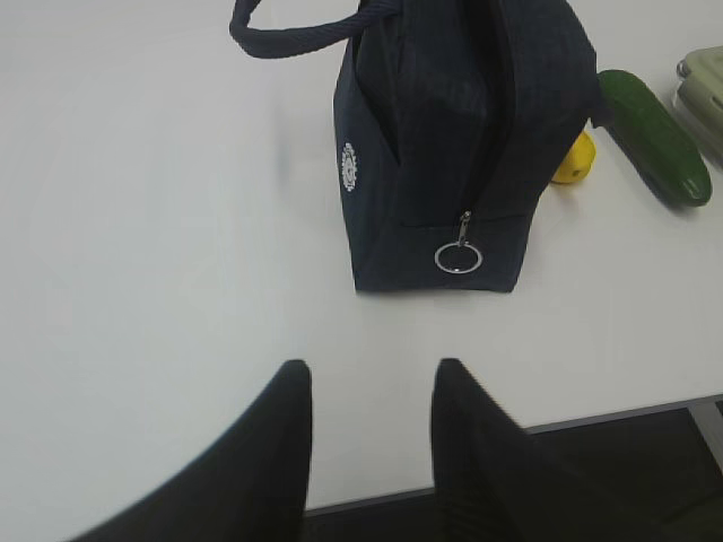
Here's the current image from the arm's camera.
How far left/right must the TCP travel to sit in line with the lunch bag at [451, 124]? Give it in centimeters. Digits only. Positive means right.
4.4
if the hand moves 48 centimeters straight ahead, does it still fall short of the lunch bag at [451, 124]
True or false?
False
